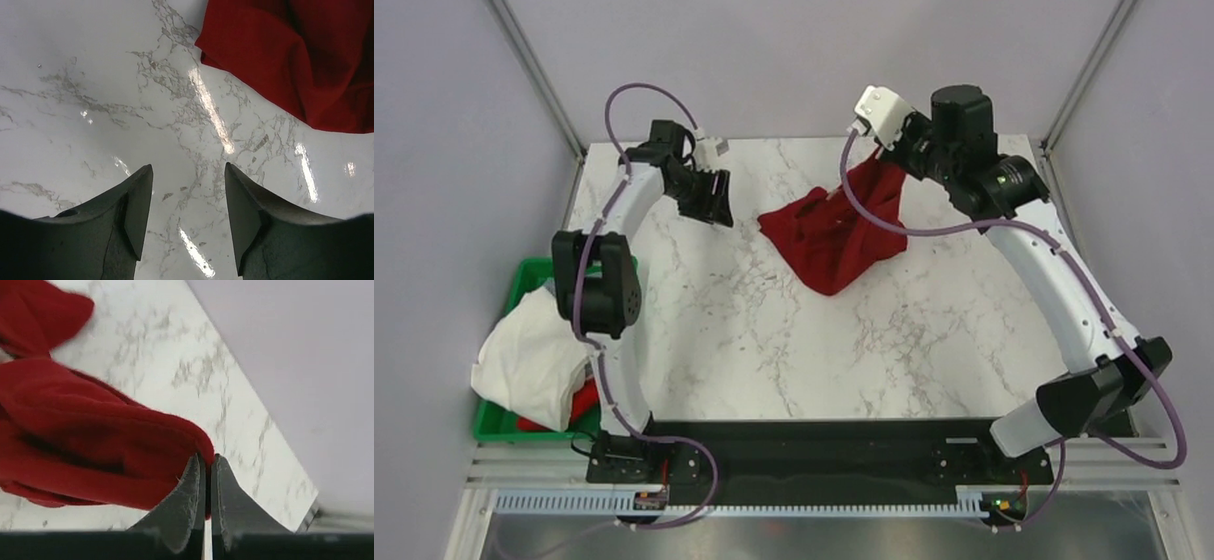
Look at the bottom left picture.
- What's the depth to the spot at 278,453? Answer in cm.
- ~66.6 cm
- depth from camera for the spot at 253,478
Answer in cm.
- ~62.5 cm
- 90 cm — is the spot at 190,318 closer than that to the camera?
- yes
- How far is the spot at 106,282 located from the spot at 321,505? Answer in cm.
- ~59.0 cm
- Can you tell if the spot at 106,282 is closer to the camera than the spot at 321,505?
- yes
